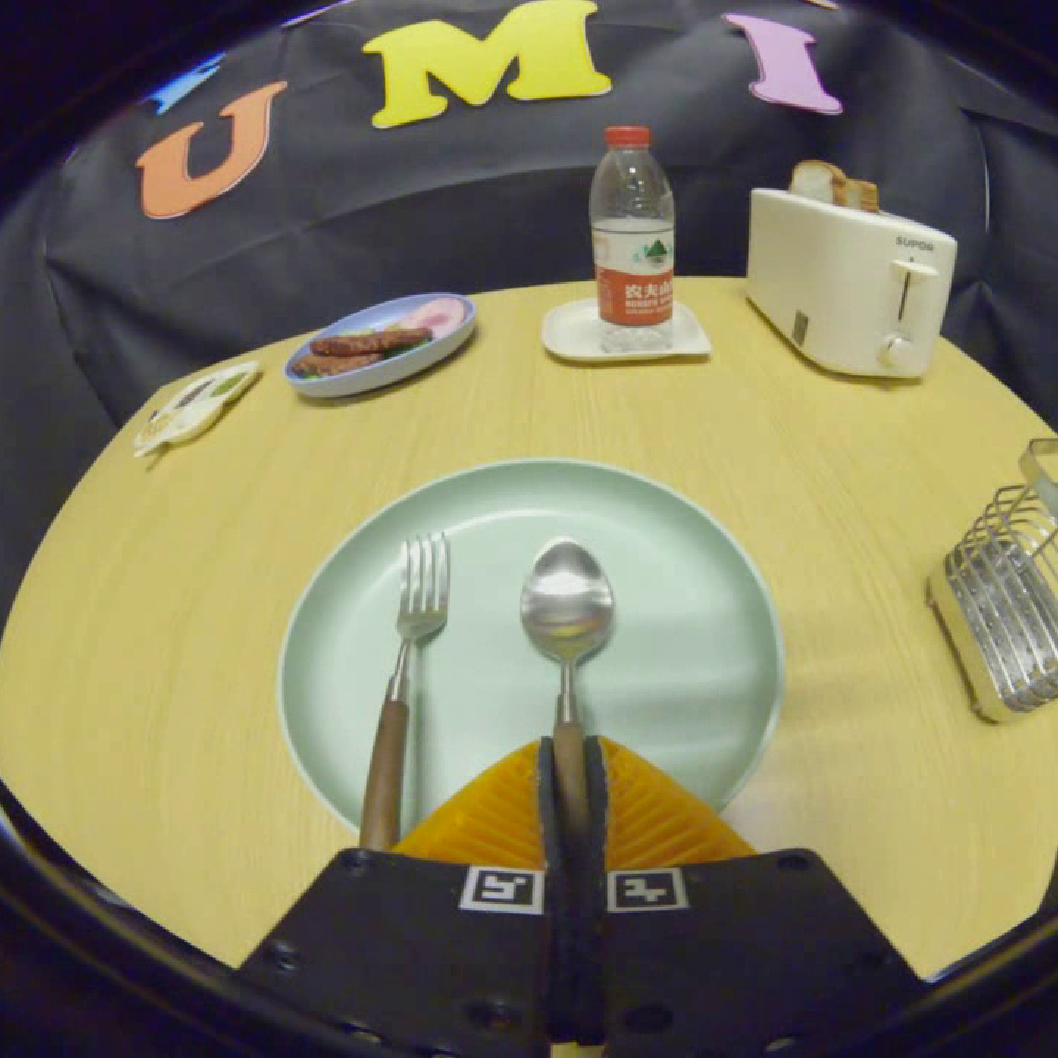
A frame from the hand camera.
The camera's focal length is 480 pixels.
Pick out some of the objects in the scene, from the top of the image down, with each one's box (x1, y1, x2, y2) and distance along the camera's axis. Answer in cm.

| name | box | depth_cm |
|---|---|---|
| plastic water bottle | [589, 126, 674, 353] | 24.5 |
| white toaster | [748, 188, 957, 378] | 25.7 |
| blue oval plate | [282, 292, 476, 398] | 36.2 |
| white coaster | [542, 298, 711, 363] | 40.9 |
| sausage | [310, 328, 433, 357] | 38.8 |
| light green plate | [278, 460, 783, 830] | 18.2 |
| fork with brown handle | [360, 533, 450, 851] | 22.6 |

